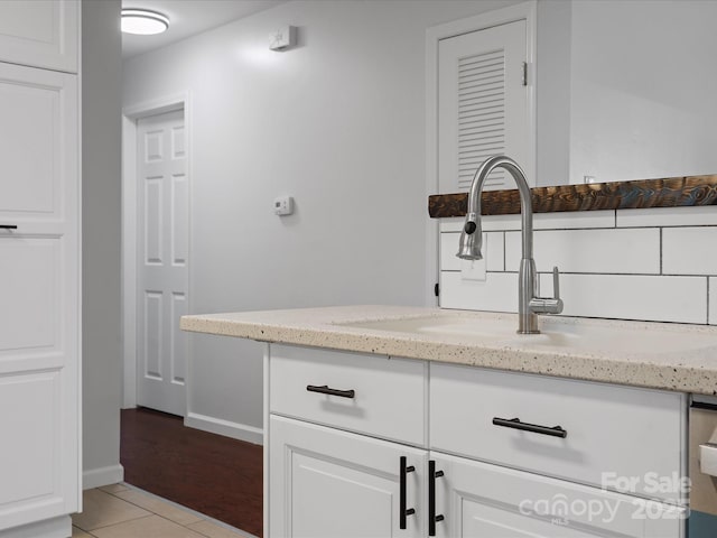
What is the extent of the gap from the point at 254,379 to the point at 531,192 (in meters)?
3.05

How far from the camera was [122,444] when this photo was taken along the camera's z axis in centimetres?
427

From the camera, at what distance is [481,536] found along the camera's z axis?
3.74 feet

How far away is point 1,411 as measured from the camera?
246cm

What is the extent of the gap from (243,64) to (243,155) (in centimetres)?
56

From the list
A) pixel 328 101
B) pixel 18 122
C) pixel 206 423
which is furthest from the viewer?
pixel 206 423

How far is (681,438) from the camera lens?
92cm

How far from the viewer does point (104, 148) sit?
3355mm

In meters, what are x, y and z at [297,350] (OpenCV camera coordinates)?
(-0.12, 0.16, 1.47)

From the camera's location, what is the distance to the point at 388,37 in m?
3.63

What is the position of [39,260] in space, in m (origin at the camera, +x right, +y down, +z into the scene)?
(-1.12, -0.03, 2.55)

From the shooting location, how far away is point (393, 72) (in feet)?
11.8

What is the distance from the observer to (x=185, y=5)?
13.9ft

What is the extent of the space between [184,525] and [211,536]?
0.60 feet

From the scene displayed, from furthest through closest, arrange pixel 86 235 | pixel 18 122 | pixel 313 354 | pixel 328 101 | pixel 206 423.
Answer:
pixel 206 423 → pixel 328 101 → pixel 86 235 → pixel 18 122 → pixel 313 354

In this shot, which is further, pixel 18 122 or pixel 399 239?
pixel 399 239

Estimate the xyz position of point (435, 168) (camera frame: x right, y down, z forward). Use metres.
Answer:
(0.36, -0.47, 3.38)

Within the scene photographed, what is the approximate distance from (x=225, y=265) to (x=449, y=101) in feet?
6.41

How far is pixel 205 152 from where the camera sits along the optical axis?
477 cm

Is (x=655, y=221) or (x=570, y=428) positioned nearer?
(x=570, y=428)

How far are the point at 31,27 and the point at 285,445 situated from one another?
1.87m

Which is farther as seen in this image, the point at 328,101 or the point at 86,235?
the point at 328,101

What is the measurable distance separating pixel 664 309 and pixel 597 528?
598 millimetres
